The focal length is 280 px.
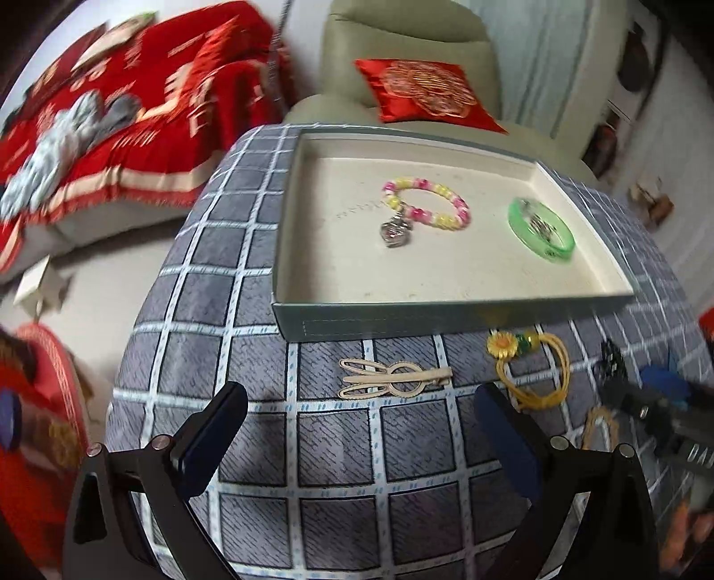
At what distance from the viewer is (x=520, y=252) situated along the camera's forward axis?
194mm

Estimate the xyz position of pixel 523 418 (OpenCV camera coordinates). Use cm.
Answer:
(5.7, 3.9, 7.8)

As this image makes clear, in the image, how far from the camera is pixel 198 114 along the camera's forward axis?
48.4cm

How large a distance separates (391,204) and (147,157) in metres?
0.826

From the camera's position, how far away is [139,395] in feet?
0.352

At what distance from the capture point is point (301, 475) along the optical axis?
0.340ft

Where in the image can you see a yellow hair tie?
(530, 370)

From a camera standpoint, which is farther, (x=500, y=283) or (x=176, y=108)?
(x=176, y=108)

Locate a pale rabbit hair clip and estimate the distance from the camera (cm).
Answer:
(395, 379), 13.0 cm

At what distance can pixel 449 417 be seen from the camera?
0.123m

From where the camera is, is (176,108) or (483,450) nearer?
(483,450)

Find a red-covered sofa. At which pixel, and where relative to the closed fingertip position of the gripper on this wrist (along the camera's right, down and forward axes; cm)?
(156, 151), offset (-59.8, -48.7, 41.7)

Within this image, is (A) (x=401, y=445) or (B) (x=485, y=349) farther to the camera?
(B) (x=485, y=349)

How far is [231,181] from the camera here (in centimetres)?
21.1

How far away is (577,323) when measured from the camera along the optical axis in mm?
163

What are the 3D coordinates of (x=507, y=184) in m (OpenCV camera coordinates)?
(0.172, -0.142, 0.266)

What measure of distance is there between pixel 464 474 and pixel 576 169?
0.951 m

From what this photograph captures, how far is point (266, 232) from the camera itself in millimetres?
185

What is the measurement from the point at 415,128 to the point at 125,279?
44.81 inches

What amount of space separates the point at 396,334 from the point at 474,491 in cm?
9.1
